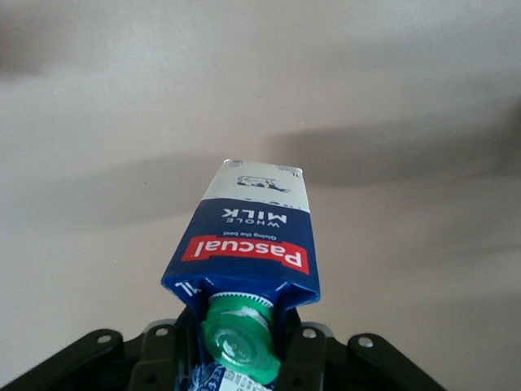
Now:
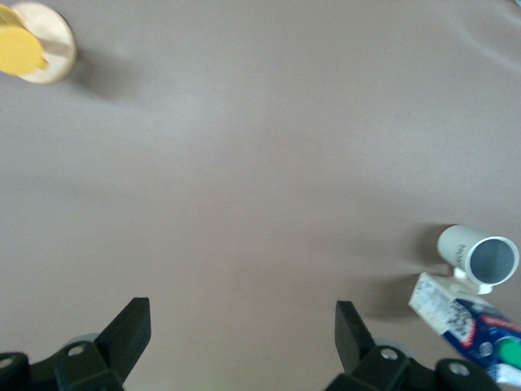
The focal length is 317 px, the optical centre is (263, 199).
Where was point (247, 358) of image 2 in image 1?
[328, 310]
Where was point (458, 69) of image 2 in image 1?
out of view
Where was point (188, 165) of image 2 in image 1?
[177, 122]
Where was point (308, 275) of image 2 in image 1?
[376, 204]
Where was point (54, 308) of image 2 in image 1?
[107, 325]
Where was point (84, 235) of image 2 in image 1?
[97, 246]
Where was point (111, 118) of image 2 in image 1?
[53, 96]
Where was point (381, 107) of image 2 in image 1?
out of view
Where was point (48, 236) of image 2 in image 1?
[60, 261]
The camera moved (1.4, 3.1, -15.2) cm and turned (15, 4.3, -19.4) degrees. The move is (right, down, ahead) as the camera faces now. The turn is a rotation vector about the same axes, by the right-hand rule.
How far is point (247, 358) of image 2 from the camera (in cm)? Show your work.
In image 1: (328, 310)
Lens distortion: small
Without the rotation = (328, 310) rotated by (-15, -4.3, 19.4) degrees = (250, 427)
Shift in y = 427 - 358 = 69 px
Pixels from centre = 427 - 199 = 228 px
Depth = (focal length · move down - pixels from centre · move ahead) / shift = (317 · 3.1 - 228 · (-15.2)) / 69 = (982.7 - (-3465.6)) / 69 = 4448.3 / 69 = 64.5 cm
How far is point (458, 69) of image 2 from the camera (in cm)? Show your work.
In image 1: out of view, so can't triangulate
Estimated depth ≈ 54.8 cm
